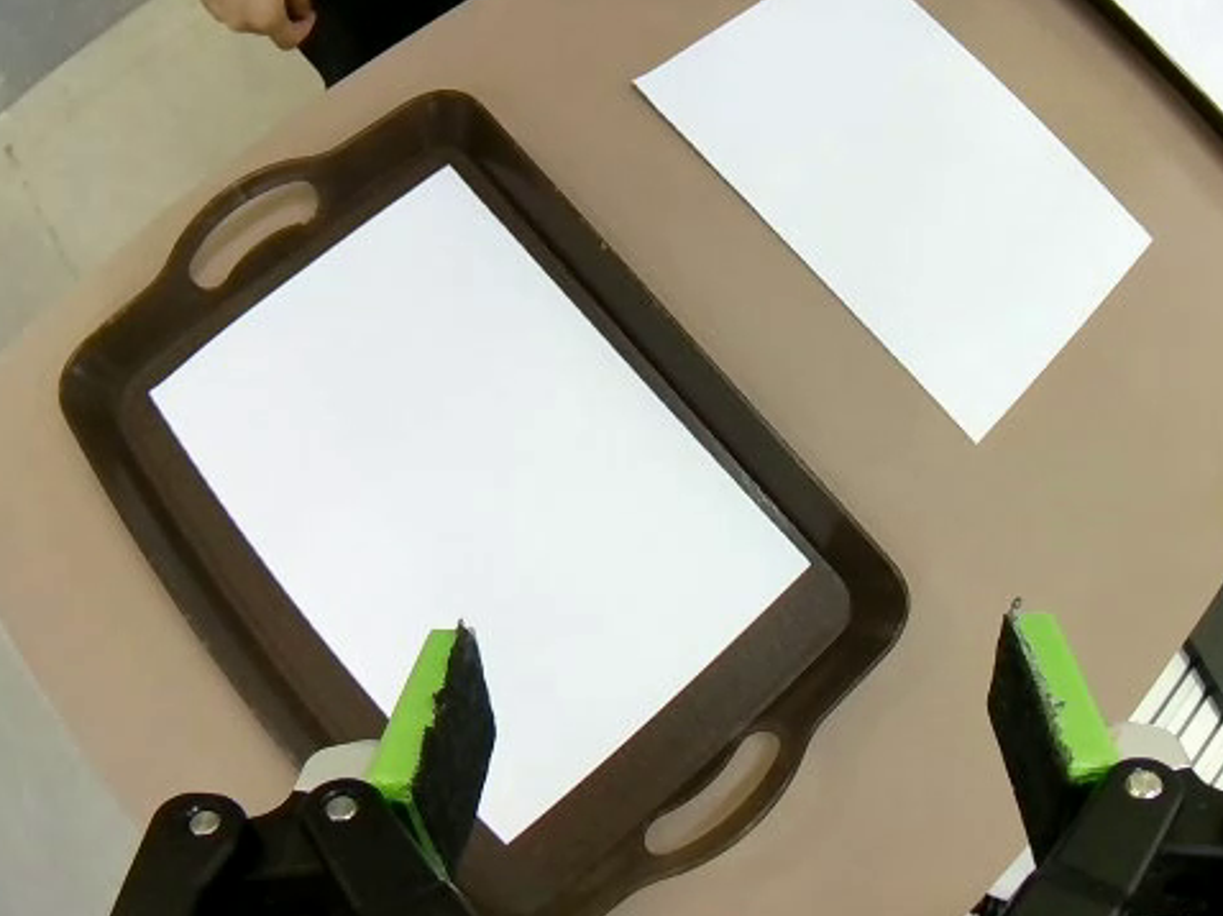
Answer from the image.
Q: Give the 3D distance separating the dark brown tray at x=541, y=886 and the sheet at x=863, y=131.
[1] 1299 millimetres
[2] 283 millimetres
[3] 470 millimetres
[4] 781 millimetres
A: 3
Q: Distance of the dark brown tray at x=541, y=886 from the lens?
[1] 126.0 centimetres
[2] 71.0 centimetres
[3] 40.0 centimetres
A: 3
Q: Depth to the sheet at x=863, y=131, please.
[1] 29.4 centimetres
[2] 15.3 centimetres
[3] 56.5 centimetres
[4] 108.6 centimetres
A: 3
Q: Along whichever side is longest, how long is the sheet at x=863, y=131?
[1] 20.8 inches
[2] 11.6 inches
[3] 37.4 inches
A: 2
